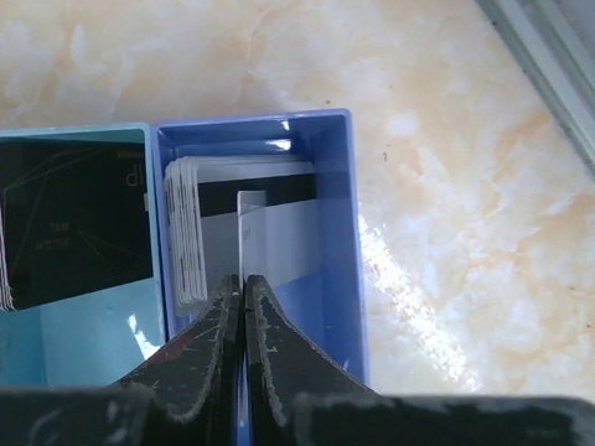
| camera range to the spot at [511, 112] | 28.4 centimeters |
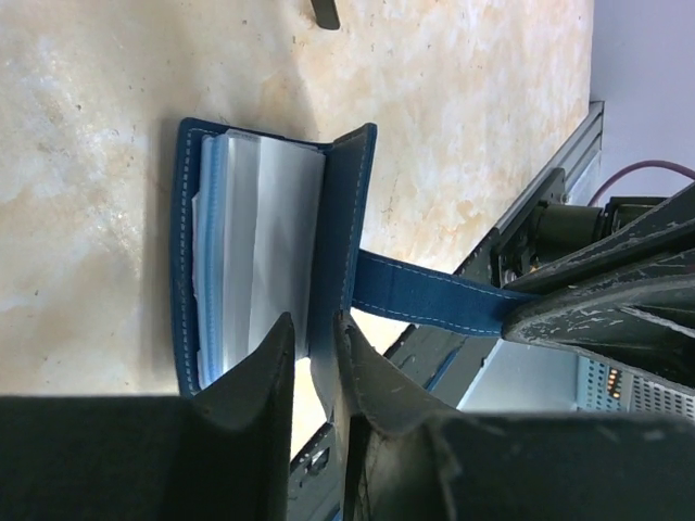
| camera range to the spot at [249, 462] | 4.7 centimeters |
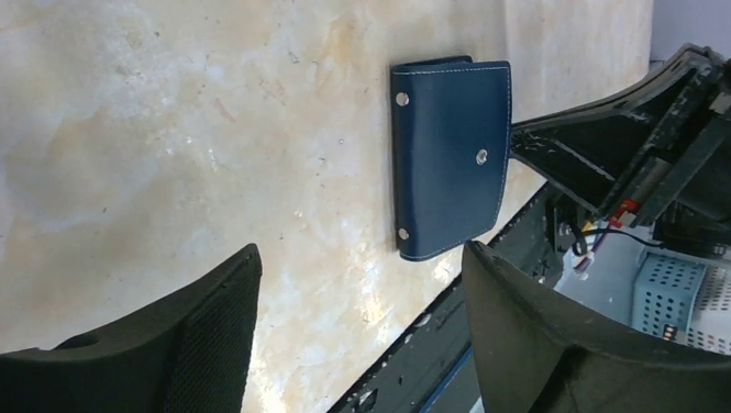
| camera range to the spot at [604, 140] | 27.8 centimeters |
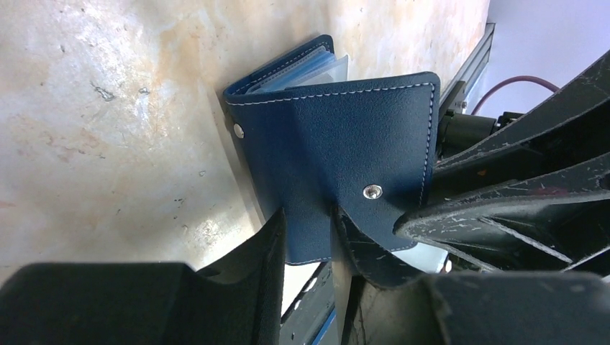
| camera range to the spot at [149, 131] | 10.5 centimeters |
